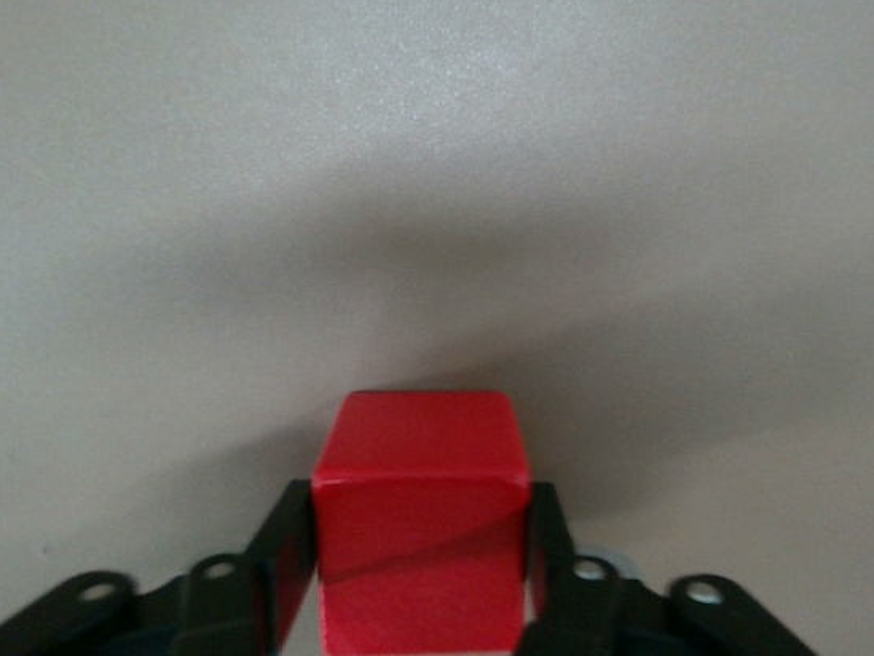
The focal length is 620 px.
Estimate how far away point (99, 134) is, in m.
0.17
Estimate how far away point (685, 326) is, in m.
0.18
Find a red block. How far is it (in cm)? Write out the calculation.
Location: (420, 476)
Edges: (317, 524), (526, 518)
Span in the image = sqrt((526 - 317)^2 + (524 - 518)^2) = 209 px
Actual span ≈ 4.8 cm
Distance = focal length * actual span / span in the image = 620 * 4.8 / 209 = 14.2 cm
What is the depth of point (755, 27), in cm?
16.6
